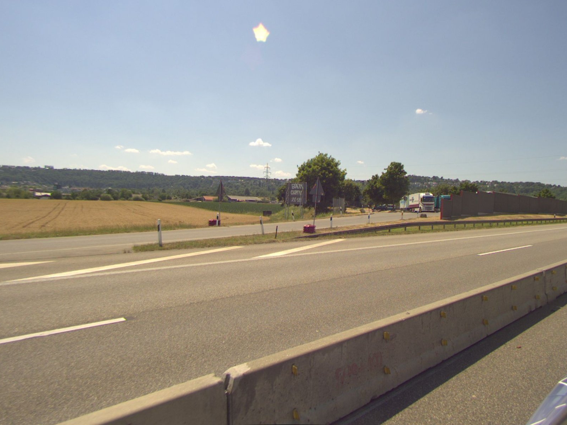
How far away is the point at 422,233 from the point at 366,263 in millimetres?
14841

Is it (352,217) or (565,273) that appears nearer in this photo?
(565,273)

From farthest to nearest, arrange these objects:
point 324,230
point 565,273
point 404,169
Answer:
point 404,169 → point 324,230 → point 565,273

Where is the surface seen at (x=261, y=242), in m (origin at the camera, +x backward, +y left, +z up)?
(-15.85, 0.99, -1.30)

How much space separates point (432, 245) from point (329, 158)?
37.8 metres

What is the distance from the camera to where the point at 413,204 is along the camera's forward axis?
256ft

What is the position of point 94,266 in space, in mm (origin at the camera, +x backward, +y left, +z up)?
(-9258, 4927, -1347)

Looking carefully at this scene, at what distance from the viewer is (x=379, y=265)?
31.8 feet

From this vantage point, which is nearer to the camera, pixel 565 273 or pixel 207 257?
pixel 565 273

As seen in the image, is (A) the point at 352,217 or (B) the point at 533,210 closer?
(A) the point at 352,217

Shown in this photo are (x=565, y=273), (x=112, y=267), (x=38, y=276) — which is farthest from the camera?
(x=112, y=267)

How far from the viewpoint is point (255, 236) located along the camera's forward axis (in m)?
18.8

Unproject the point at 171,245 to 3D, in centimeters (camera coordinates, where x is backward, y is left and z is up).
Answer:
(-1386, 438, -125)

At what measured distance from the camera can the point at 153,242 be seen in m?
15.5

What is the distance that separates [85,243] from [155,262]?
657 centimetres

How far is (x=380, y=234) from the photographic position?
21.5 m

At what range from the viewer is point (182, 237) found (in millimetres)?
17677

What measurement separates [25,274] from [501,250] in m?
15.0

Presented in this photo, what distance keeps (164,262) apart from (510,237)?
62.9 ft

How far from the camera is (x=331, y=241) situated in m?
17.3

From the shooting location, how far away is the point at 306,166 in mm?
55011

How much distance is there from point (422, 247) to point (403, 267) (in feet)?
18.8

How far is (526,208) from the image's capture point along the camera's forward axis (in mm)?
63258
